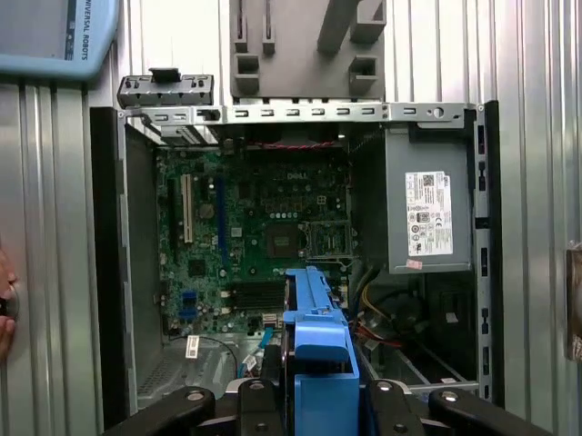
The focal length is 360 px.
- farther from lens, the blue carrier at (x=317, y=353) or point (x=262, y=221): point (x=262, y=221)
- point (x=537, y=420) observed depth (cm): 50.8
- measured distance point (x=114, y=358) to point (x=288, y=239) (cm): 24.2
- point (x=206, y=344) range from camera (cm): 47.1
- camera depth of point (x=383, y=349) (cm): 47.1
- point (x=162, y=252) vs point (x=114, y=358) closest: point (x=114, y=358)
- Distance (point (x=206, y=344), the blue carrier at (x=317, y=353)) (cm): 39.2
